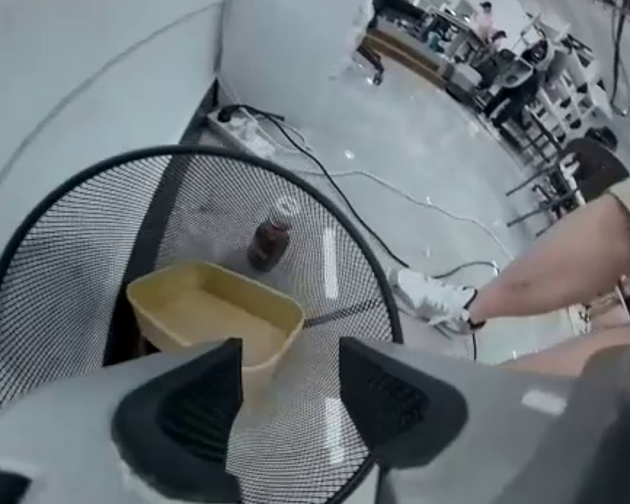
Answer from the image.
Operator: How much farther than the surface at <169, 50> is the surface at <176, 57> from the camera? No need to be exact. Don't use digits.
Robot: Three centimetres.
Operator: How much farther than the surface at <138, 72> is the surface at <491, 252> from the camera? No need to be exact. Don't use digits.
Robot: Sixty-three centimetres.
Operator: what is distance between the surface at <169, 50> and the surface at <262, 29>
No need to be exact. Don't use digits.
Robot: Thirty-one centimetres.
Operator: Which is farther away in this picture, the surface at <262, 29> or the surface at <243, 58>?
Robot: The surface at <243, 58>.
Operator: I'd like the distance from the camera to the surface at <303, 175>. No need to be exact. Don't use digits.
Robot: Fifty-two centimetres.
